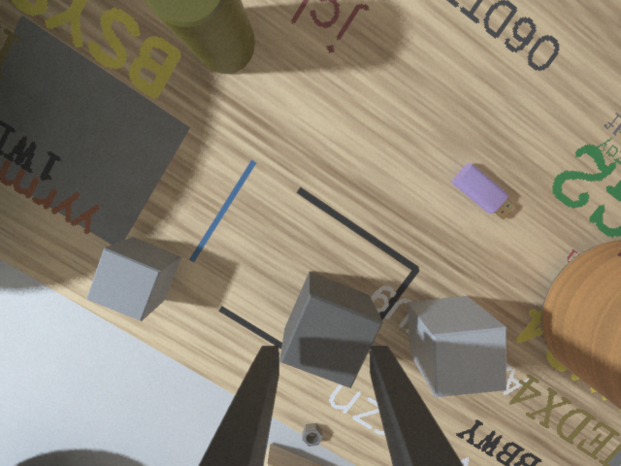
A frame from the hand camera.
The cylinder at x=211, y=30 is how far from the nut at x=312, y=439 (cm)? About 19.5 cm.
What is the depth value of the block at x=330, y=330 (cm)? It's about 13.9 cm away.
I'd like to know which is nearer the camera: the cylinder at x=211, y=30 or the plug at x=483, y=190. That's the cylinder.
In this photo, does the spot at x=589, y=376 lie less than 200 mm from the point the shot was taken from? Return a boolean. true
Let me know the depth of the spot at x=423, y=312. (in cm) Maybe 15.7 cm.
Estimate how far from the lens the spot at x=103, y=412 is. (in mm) Roughly 182 mm from the viewpoint.
